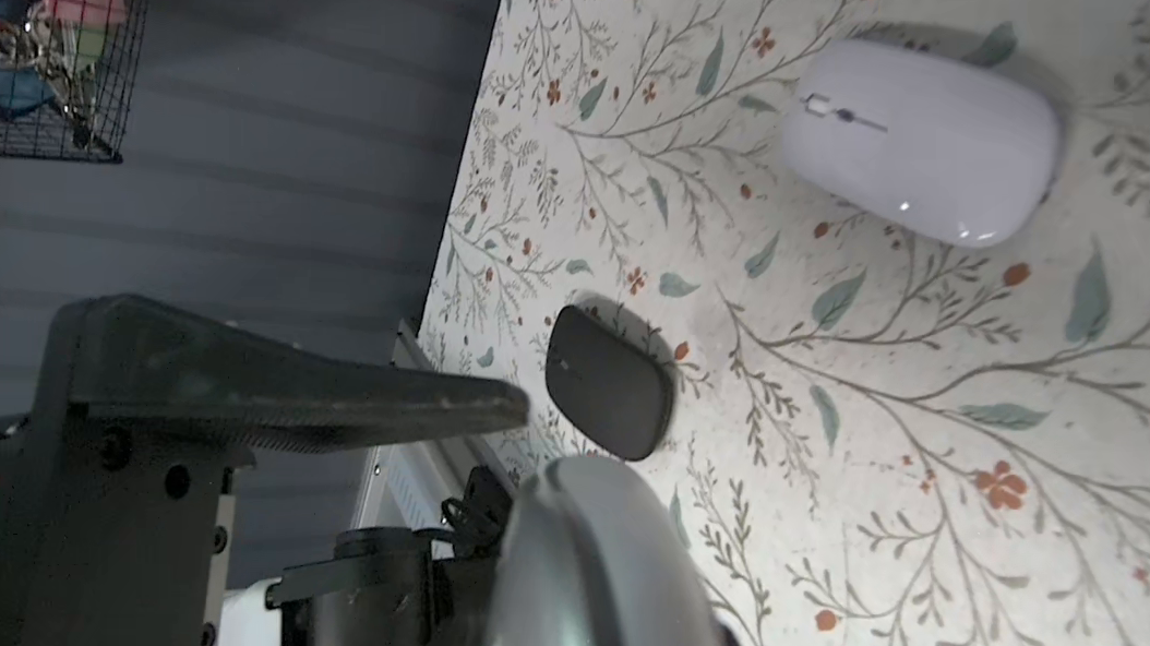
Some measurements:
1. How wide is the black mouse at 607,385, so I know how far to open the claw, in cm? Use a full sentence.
Edge to edge, the black mouse at 607,385 spans 5.5 centimeters.
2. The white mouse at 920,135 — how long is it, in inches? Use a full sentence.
Lengthwise, the white mouse at 920,135 comes in at around 4.0 inches.
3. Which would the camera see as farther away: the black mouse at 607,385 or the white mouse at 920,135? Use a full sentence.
Looking at the black mouse at 607,385 and the white mouse at 920,135, the one further back is the black mouse.
